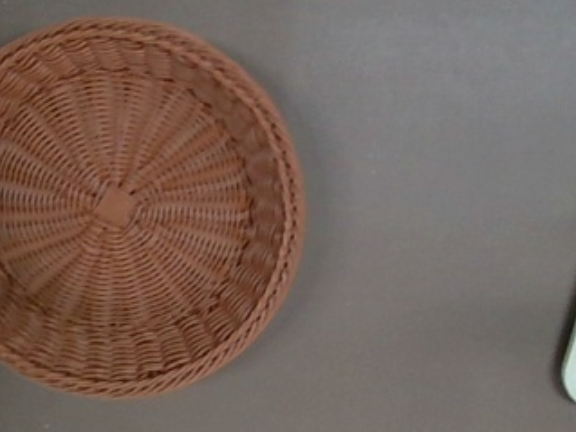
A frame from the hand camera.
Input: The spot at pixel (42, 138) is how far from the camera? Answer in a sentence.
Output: The depth of the spot at pixel (42, 138) is 52.5 cm.
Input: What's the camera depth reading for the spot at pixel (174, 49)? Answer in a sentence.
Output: Relative to the camera, the spot at pixel (174, 49) sits at a depth of 49.6 cm.
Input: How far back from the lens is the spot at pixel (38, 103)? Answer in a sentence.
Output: Relative to the camera, the spot at pixel (38, 103) sits at a depth of 51.7 cm.
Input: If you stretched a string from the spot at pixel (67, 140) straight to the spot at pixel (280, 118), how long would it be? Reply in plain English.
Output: Straight-line distance, the spot at pixel (67, 140) to the spot at pixel (280, 118): 16.7 cm.
